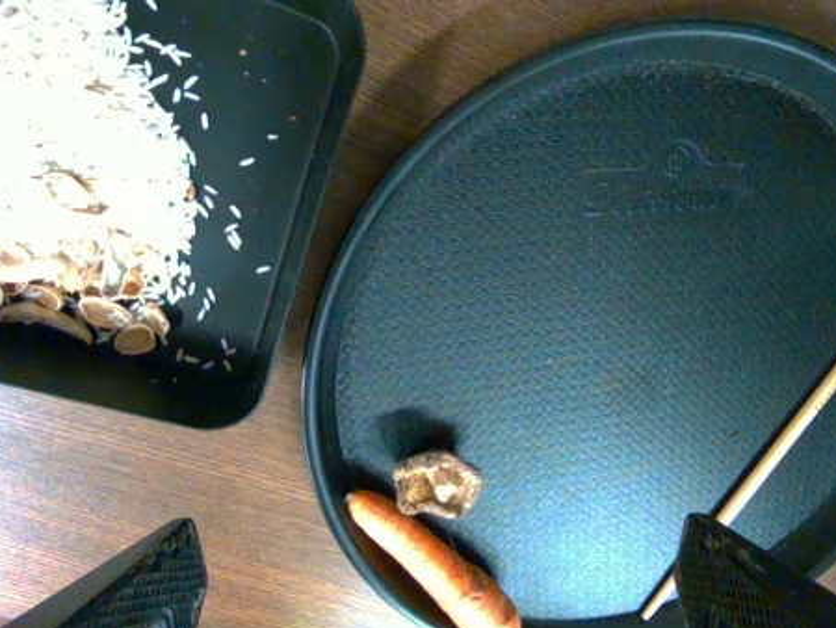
The round tray at x=640, y=235 lies ahead of the gripper tips, along the gripper axis, by 22.5 cm.
Seen from the wrist camera, the round tray at x=640, y=235 is offset from the fingertips by 9.9 cm to the right.
To line the gripper up with the carrot at x=463, y=588, it should move 1.0 cm to the right and 19.5 cm down.
The remaining forward travel before the fingers are even with the carrot at x=463, y=588 is 16.3 cm.
